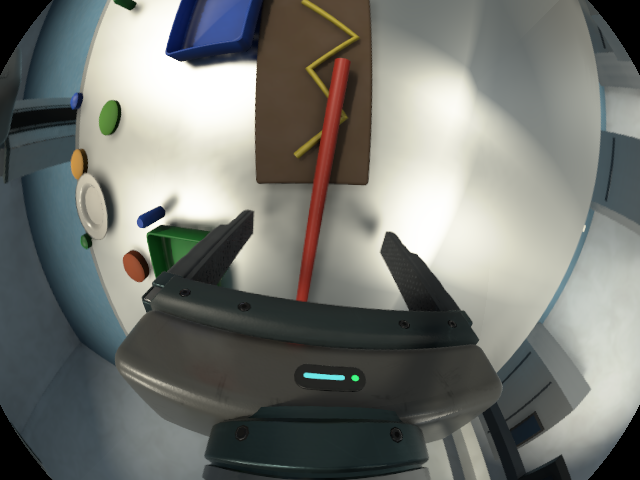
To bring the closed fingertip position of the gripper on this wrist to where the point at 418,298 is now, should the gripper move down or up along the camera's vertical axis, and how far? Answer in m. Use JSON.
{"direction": "down", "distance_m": 0.045}

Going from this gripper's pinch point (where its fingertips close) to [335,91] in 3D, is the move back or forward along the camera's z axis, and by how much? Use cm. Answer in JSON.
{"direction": "back", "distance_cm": 5.8}

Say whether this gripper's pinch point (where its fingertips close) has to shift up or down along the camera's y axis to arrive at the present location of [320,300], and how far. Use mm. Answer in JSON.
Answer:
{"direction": "down", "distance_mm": 84}

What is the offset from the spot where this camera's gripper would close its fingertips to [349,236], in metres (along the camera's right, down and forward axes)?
(0.032, 0.004, 0.023)

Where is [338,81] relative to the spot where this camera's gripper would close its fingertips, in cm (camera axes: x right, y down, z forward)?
(1.6, -12.3, -6.2)

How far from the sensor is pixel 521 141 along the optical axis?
175 millimetres

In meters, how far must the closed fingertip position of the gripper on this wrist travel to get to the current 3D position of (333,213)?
0.03

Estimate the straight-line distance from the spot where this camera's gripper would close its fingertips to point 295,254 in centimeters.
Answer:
4.8

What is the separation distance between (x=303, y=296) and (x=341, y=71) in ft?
0.76

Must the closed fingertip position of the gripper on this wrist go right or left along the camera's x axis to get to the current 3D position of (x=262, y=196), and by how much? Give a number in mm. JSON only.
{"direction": "left", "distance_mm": 58}

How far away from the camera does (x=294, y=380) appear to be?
0.05 metres

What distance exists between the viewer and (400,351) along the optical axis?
0.06 meters

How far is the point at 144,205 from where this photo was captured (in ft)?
0.70

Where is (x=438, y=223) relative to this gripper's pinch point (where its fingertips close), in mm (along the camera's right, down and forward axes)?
(137, -11, 15)

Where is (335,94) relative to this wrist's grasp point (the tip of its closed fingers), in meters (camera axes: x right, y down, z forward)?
(0.013, -0.113, -0.057)

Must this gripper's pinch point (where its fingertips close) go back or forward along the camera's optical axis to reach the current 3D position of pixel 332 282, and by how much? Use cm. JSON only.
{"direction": "forward", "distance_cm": 4.7}

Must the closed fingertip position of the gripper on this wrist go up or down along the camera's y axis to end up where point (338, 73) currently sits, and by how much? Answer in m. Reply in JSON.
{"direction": "up", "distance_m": 0.130}

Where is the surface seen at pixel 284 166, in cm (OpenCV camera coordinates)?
(-3.3, -6.9, 19.3)
